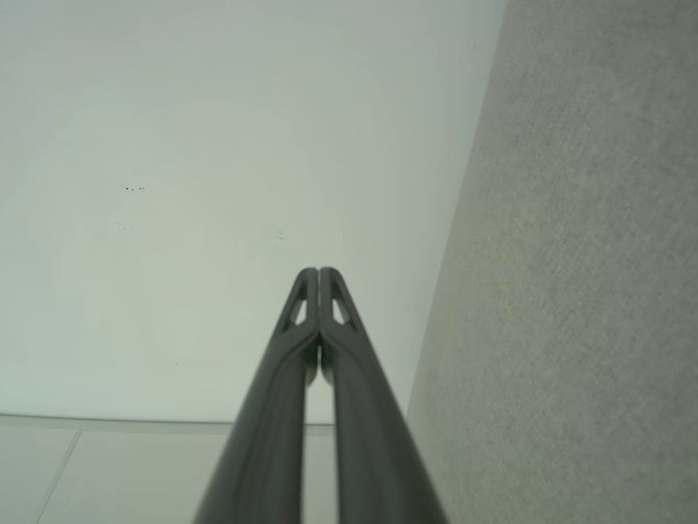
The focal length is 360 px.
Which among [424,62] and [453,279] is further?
[424,62]

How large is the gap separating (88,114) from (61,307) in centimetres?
45.7

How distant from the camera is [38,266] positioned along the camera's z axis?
67.3 cm

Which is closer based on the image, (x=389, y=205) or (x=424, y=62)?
(x=424, y=62)

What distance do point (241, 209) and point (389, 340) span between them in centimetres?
44.4

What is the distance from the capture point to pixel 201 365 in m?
0.834

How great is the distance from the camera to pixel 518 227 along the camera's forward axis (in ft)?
0.867

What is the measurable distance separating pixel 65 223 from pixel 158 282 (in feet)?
0.665

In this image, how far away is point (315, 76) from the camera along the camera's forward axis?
1.679 feet

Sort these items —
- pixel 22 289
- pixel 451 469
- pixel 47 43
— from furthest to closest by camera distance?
pixel 22 289
pixel 47 43
pixel 451 469

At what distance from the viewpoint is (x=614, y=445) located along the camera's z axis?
0.583ft

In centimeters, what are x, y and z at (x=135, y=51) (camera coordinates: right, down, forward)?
(-31.0, -30.8, 48.1)

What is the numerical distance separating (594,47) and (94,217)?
2.444 ft

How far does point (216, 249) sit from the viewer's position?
0.672 m

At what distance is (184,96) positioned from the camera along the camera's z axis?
0.519 m

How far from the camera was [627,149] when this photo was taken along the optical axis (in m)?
0.171

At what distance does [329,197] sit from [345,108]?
148 mm

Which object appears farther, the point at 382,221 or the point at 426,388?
the point at 382,221

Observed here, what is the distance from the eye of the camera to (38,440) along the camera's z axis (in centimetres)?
77.3

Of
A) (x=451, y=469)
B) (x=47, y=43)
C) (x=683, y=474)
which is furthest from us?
(x=47, y=43)

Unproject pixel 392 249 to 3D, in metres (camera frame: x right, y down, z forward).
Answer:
(0.080, -0.024, 0.684)

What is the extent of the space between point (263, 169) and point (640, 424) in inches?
21.77

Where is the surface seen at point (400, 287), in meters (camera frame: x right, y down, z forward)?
(0.101, 0.049, 0.735)
